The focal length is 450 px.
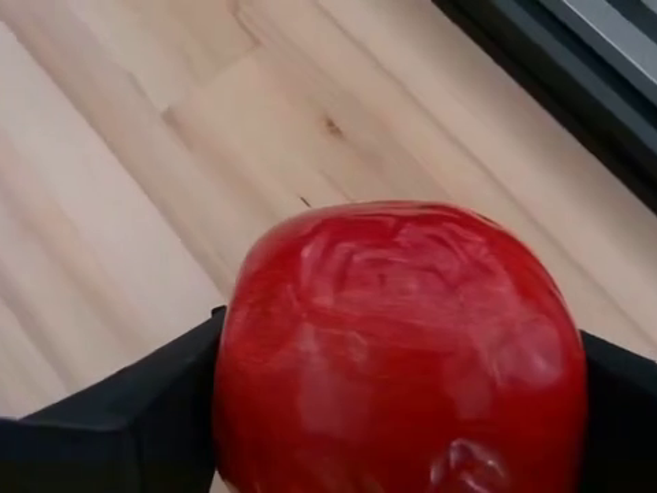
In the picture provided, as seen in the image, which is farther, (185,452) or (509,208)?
(509,208)

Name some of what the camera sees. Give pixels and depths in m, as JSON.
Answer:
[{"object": "red apple", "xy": [396, 348], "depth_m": 0.070}]

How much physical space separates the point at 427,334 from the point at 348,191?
0.299ft

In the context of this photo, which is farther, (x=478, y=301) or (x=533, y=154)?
(x=533, y=154)

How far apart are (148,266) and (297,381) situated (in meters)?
0.098

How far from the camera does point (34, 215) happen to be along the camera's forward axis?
0.508 ft

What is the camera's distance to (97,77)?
0.169m

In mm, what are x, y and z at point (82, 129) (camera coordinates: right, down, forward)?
(-89, -42, 163)

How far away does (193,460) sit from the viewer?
0.251ft

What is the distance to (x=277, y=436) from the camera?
70 mm

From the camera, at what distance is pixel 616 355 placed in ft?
0.254

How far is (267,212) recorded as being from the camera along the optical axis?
153 mm

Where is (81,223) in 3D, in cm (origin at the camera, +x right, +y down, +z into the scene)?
(-8.4, -0.8, 15.4)

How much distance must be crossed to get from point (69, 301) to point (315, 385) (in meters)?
0.113

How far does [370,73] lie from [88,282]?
124 millimetres

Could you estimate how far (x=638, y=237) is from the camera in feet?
0.483

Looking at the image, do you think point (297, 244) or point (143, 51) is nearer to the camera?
point (297, 244)

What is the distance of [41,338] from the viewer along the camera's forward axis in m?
0.143
